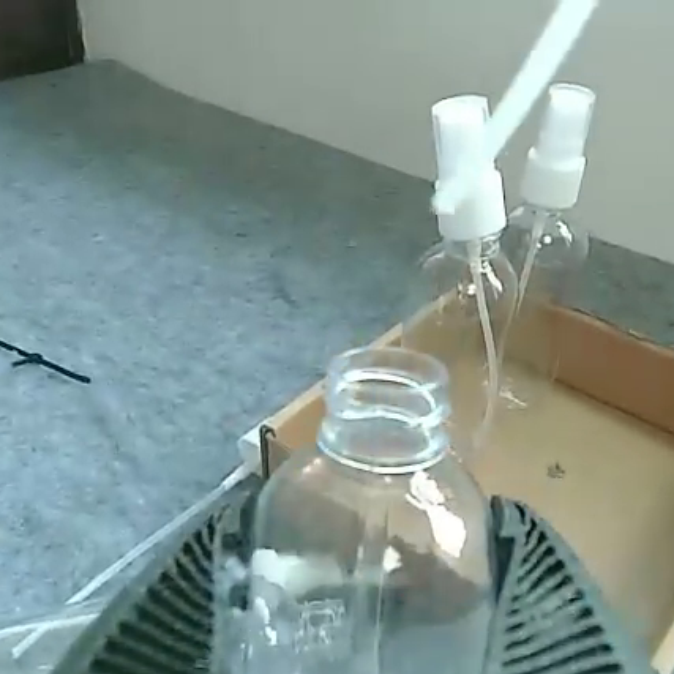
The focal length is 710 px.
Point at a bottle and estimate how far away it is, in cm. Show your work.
Pixel: (370, 611)
Endpoints: (255, 546), (489, 566)
Apparent span = √((489 − 255)² + (566 − 546)²) = 235 px
True span ≈ 3.7 cm
Distance from the camera = focal length × true span ÷ apparent span = 710 × 3.7 ÷ 235 = 11.2 cm
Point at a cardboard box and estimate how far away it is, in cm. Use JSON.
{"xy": [643, 453], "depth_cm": 31.8}
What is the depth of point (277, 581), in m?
0.109
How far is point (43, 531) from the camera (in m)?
0.265
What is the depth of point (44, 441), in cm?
30.0
